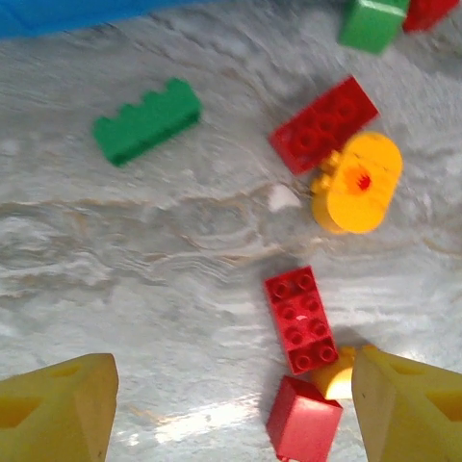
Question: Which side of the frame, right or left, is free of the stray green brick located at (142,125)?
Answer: Right.

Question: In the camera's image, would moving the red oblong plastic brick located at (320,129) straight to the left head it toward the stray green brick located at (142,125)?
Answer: Yes.

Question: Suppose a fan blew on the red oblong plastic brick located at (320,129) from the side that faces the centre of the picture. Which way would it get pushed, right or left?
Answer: Right.

